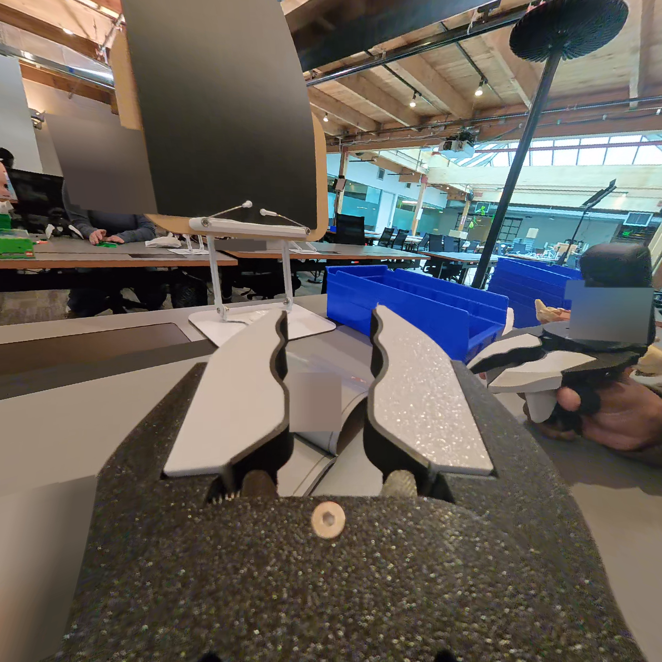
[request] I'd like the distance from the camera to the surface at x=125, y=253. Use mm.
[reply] Close to 1436 millimeters.
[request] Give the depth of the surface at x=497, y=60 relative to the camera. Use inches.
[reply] About 147.0 inches from the camera.
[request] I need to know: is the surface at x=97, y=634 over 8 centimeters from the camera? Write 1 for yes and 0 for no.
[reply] 0
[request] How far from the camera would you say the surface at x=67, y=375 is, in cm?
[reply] Around 29.1 centimeters.
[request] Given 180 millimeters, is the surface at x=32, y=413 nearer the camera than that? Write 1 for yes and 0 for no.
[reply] 0
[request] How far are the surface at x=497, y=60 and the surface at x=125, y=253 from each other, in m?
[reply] It comes to 5.164 meters.
